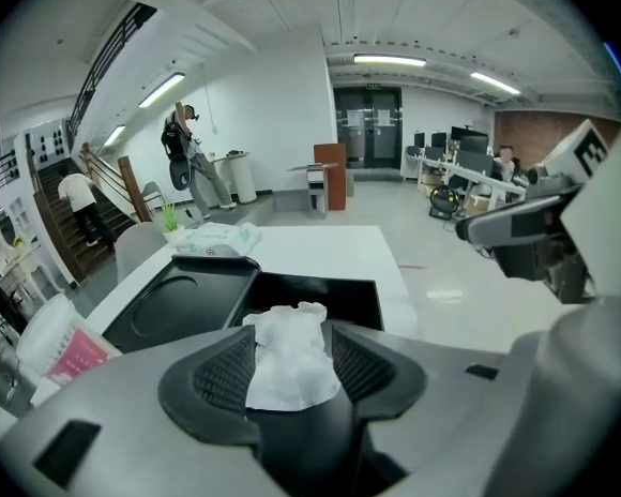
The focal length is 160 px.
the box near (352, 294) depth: 16.8 centimeters
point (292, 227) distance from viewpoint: 40.9 centimeters
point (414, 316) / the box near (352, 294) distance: 9.8 centimeters
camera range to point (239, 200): 254.2 centimeters
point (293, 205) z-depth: 265.5 centimeters
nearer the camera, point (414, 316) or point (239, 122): point (414, 316)
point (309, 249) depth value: 32.5 centimeters
